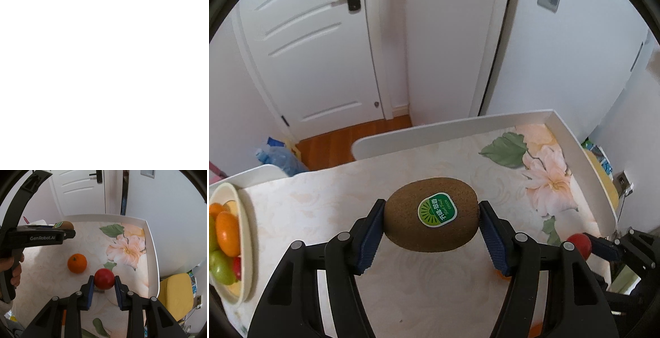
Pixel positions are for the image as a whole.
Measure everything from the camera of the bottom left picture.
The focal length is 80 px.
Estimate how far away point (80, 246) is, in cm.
18.7
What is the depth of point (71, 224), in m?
0.151
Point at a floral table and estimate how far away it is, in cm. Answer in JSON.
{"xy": [126, 250], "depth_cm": 17.3}
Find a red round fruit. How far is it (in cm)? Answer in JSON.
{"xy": [104, 278], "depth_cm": 10.3}
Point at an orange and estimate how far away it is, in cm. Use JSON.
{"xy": [77, 263], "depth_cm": 13.3}
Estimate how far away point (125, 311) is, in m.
0.108
